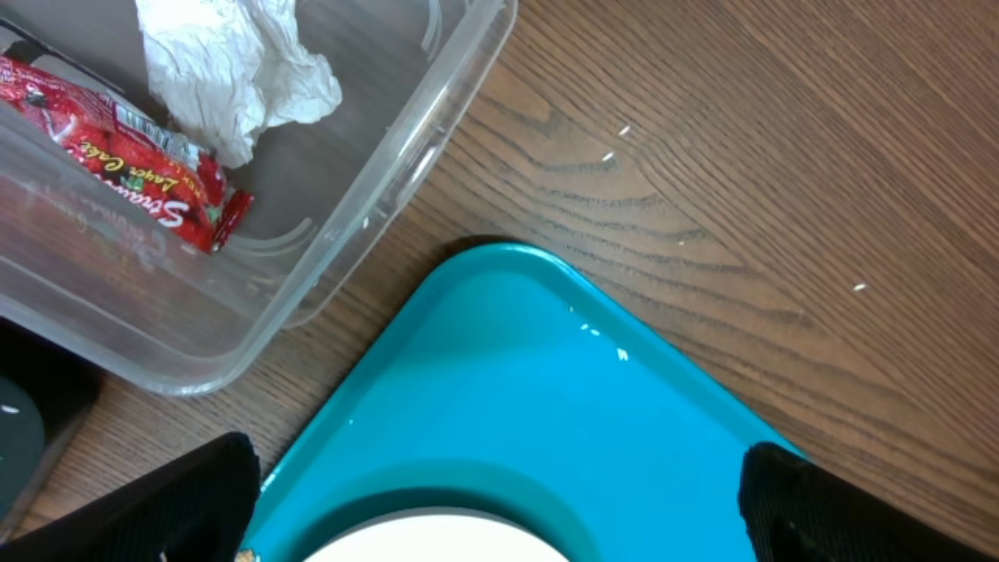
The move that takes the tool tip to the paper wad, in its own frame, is 93 mm to the left, 61 mm up and 121 mm forward.
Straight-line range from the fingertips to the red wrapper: 188 mm.
